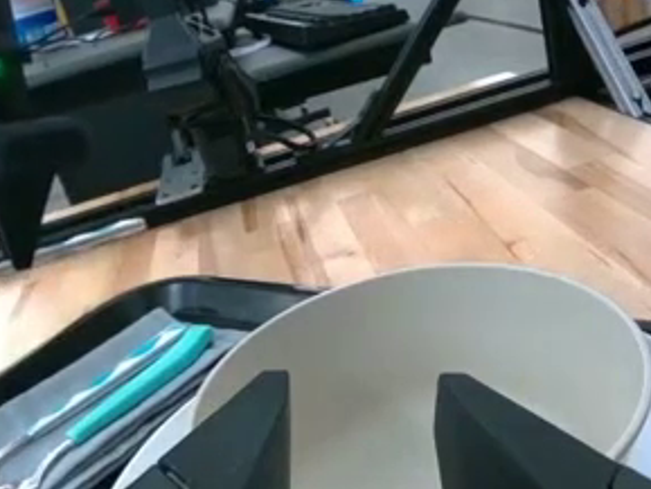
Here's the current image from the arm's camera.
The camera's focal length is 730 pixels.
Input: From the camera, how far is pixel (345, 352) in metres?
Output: 0.335 metres
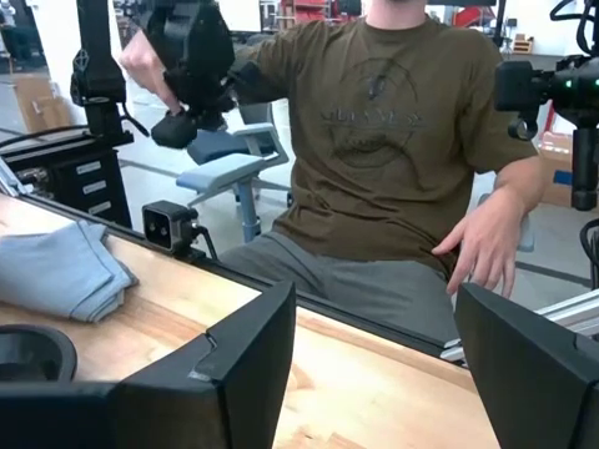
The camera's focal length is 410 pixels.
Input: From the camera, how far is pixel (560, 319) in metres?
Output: 0.243 metres
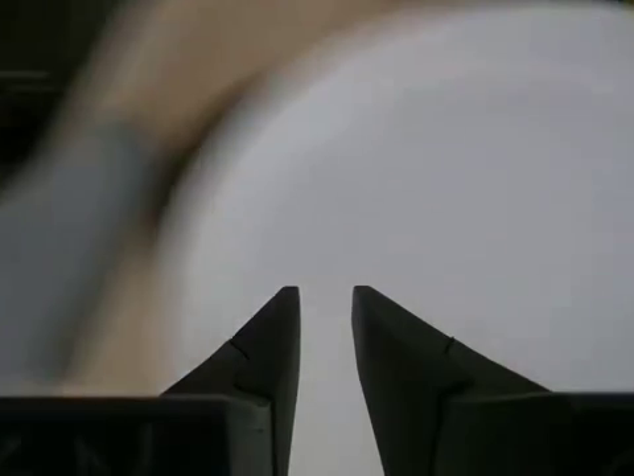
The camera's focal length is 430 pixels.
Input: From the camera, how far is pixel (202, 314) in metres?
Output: 0.224 metres
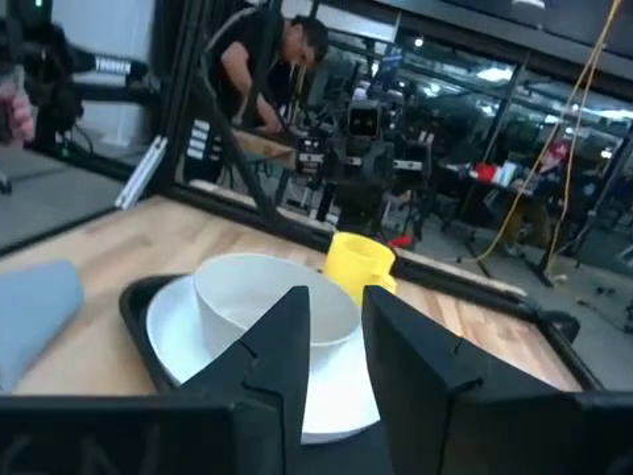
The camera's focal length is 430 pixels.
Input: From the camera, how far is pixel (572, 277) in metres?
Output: 3.826 metres
